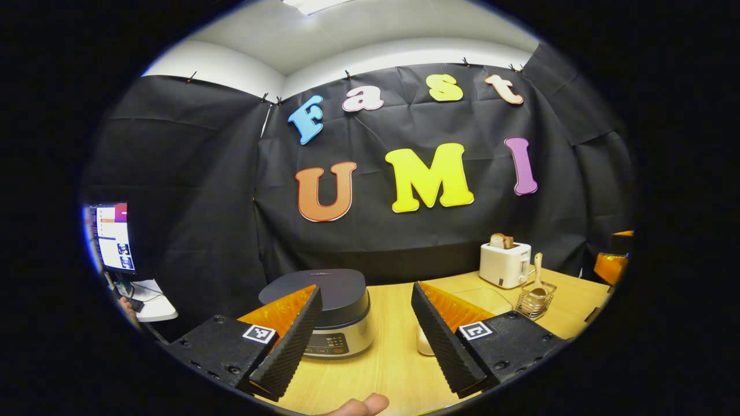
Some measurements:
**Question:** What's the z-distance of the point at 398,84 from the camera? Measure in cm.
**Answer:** Depth: 77.3 cm.

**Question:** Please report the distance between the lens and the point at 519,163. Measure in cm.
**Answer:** Maybe 54.9 cm.

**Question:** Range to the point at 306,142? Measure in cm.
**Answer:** It's about 88.1 cm away.

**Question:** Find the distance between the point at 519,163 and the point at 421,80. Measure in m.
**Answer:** Roughly 0.700 m in a straight line.

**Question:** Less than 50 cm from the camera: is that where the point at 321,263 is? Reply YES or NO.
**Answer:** NO

